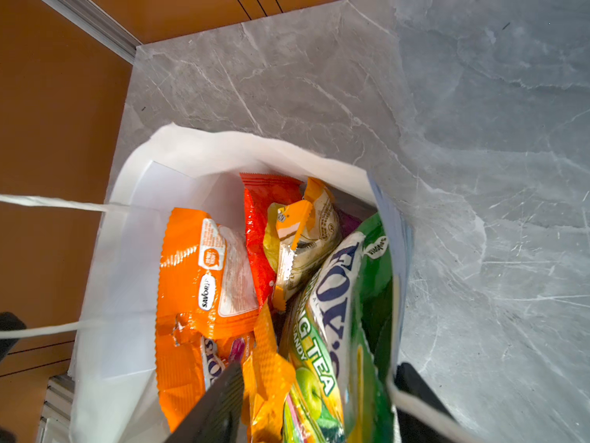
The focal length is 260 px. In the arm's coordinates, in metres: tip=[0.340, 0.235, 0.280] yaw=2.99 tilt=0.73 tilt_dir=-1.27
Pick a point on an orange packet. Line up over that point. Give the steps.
Orange packet: pixel (199, 283)
Where the gripper would land: (394, 308)
Offset right in the picture ≈ -0.092 m
Offset up in the picture ≈ 0.031 m
Picture right, in the arm's axes = (cos(yaw), sin(yaw)) = (cos(2.99), sin(2.99)) = (-0.989, 0.151)
Picture up, in the arm's axes = (-sin(yaw), cos(yaw)) = (-0.151, -0.989)
Move = offset right × picture right + offset up × picture up = -0.092 × (-0.989, 0.151) + 0.031 × (-0.151, -0.989) = (0.086, -0.045) m
Target = tip + move = (0.340, 0.235) + (0.086, -0.045) = (0.426, 0.190) m
Distance to move = √(0.086² + (-0.045)²) = 0.097 m
Lined up to begin with (within 0.02 m)? 0.097 ≥ 0.02, so no
